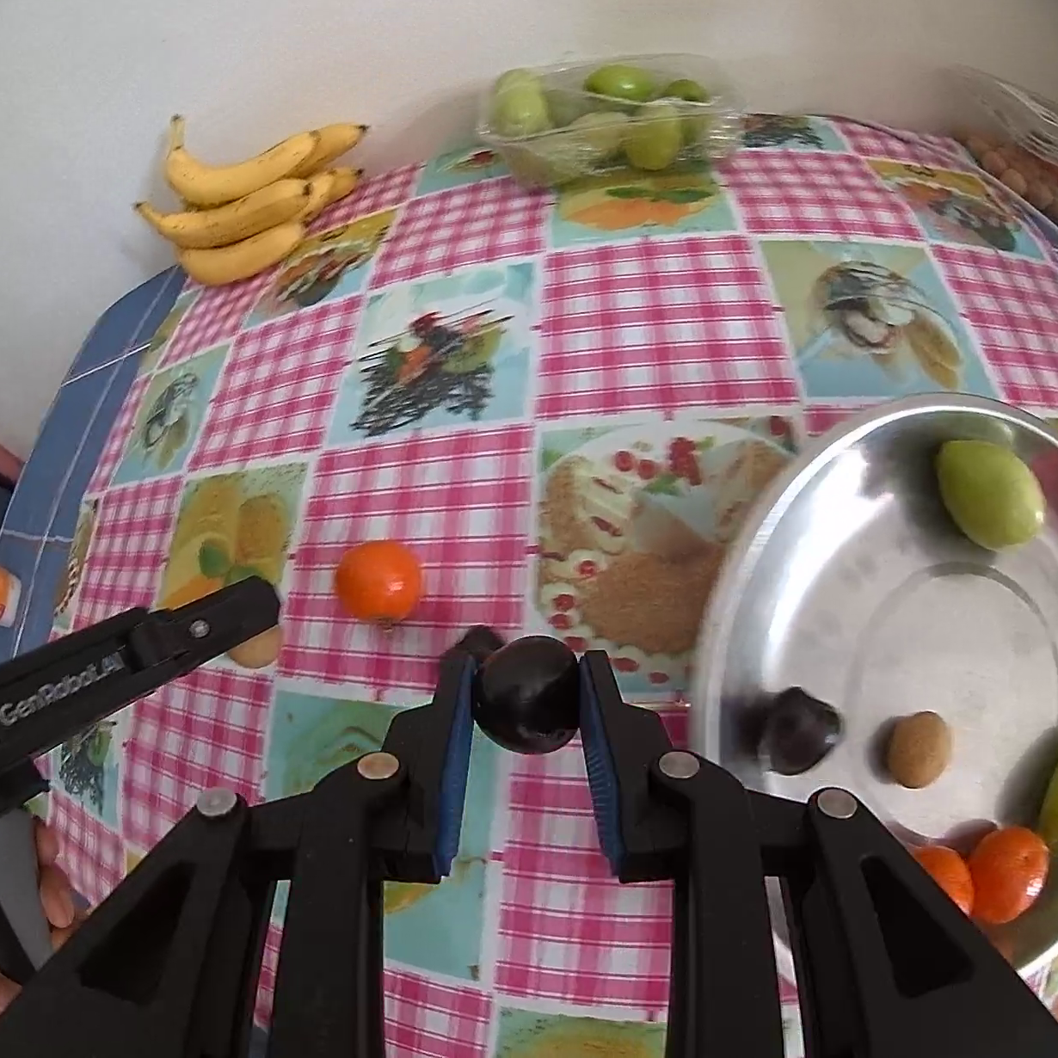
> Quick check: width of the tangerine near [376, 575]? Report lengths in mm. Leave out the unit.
35
